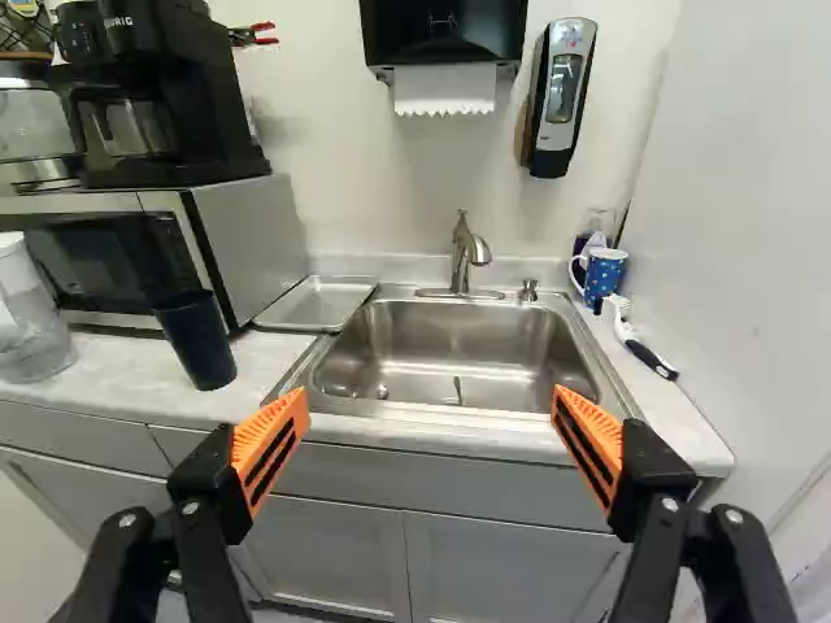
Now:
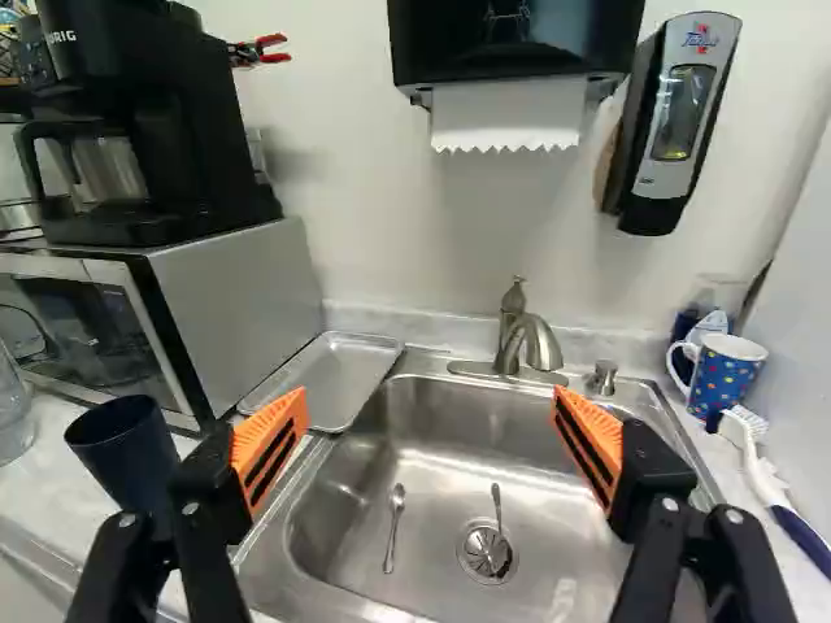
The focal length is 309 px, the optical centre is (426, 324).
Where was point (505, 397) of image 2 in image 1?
[461, 310]
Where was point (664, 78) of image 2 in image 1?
[550, 64]
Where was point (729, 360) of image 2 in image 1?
[603, 260]
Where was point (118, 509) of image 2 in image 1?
[174, 388]
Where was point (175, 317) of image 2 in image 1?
[209, 240]
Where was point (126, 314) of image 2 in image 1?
[173, 237]
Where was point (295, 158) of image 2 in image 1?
[277, 125]
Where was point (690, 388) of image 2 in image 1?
[584, 289]
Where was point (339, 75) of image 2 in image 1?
[314, 56]
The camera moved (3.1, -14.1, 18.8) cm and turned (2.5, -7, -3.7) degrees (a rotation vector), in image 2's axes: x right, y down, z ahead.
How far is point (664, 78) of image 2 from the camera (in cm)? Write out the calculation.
Match in image 1: (550, 64)
Lens distortion: too large to triangulate
Depth ≈ 40.5 cm
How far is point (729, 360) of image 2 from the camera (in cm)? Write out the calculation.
Match in image 1: (603, 260)
Lens distortion: small
Corrected for the turn = (603, 260) rotated by (-2.5, 7, 3.7) degrees = (659, 283)
Parallax in y = 283 - 360 = -77 px
Pixels from centre = 283 - 324 = -41 px
Depth = (focal length × move down - pixels from centre × move ahead) / parallax = (309 × (-14.1) - (-41) × 18.8) / (-77) = (-4356.9 - (-770.8)) / (-77) = -3586.1 / (-77) = 46.6 cm
